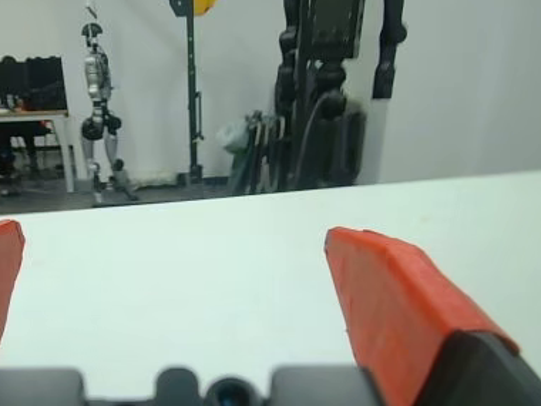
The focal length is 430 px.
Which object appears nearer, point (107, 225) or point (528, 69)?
point (107, 225)

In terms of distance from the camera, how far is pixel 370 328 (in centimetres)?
10.7

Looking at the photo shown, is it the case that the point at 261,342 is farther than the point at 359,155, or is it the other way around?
the point at 359,155

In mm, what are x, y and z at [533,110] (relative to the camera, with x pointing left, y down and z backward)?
(-1135, -387, -2260)

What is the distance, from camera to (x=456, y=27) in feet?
6.841

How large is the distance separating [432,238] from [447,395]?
1.534 feet

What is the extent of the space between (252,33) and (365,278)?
10.906ft

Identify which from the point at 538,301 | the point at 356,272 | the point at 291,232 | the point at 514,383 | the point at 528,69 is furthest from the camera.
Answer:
the point at 528,69

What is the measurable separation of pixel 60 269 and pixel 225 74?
117.81 inches

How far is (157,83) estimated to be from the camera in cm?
311.4

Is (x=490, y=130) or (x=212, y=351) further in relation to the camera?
(x=490, y=130)

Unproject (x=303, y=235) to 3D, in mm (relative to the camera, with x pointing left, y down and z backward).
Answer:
(-39, 40, -530)

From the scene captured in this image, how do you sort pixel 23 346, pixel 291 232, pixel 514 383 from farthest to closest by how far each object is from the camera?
1. pixel 291 232
2. pixel 23 346
3. pixel 514 383

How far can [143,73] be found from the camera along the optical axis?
307.3cm

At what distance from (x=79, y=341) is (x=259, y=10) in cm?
323.7

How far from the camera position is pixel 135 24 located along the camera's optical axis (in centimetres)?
296.3

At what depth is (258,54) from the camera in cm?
325.7

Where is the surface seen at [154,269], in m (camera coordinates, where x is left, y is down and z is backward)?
(0.115, 0.066, -0.416)

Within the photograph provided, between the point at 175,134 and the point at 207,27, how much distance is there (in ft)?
2.375

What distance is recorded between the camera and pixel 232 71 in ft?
10.640

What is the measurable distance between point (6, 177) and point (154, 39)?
5.905ft

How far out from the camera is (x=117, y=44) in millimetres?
2979

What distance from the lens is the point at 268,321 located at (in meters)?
0.330
